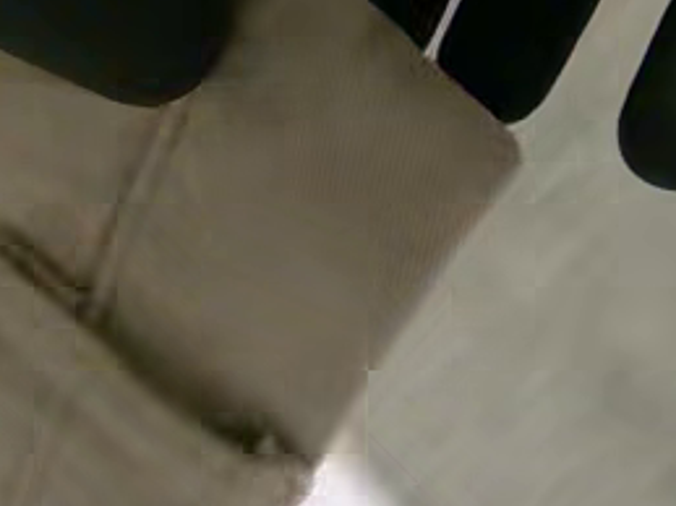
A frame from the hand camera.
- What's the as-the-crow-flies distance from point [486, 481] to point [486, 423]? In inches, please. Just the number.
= 1.4
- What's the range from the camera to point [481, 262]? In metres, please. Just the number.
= 0.624
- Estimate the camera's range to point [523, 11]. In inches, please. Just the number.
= 5.9
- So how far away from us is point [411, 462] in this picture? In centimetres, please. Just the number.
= 64.5
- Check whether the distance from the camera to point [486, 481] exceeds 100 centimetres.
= no
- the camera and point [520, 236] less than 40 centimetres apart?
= no
